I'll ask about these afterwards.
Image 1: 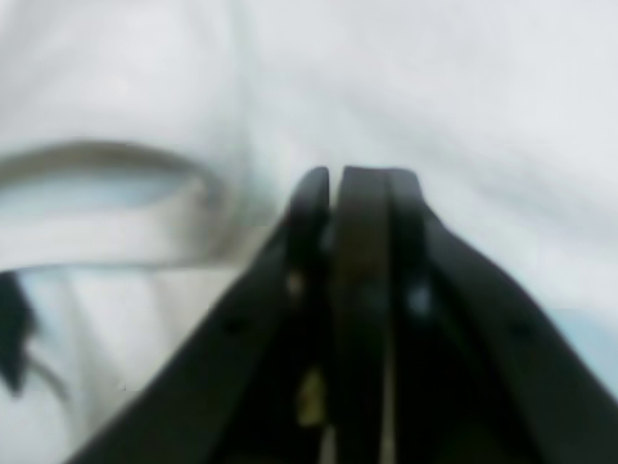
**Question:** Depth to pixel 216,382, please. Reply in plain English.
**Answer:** About 7.6 cm.

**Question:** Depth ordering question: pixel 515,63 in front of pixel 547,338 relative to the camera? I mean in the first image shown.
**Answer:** No

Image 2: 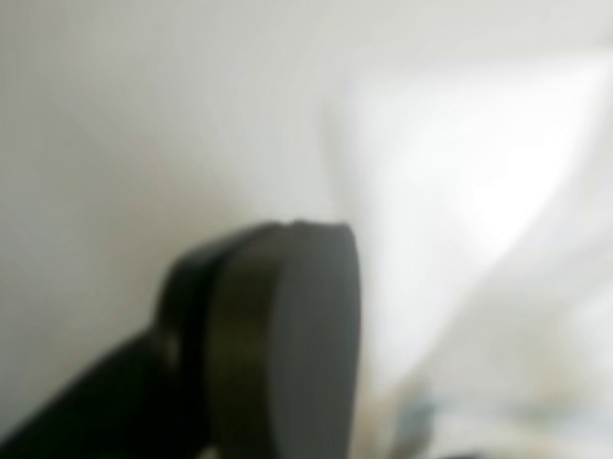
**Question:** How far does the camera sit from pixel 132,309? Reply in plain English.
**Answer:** 33.4 cm, roughly.

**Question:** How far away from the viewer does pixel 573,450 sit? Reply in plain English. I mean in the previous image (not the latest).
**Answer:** 6.2 cm or so.

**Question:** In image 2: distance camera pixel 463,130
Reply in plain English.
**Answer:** About 28.5 cm.

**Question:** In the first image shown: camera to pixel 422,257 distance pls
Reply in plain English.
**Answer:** Depth: 9.5 cm.

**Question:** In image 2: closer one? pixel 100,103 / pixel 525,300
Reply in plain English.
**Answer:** Pixel 525,300, it seems.

